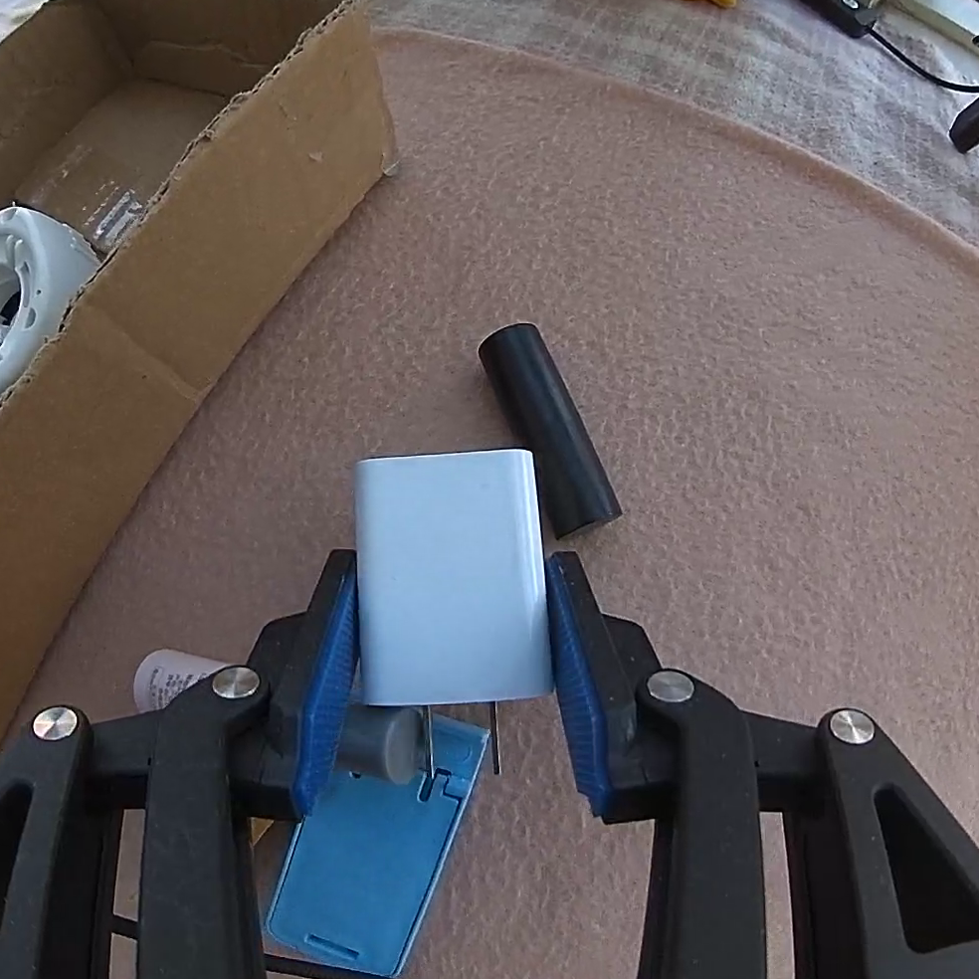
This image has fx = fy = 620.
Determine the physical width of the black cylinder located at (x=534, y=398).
1.6 centimetres
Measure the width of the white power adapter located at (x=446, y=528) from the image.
3.4 centimetres
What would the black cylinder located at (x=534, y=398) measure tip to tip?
5.1 centimetres
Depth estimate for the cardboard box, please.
20.3 centimetres
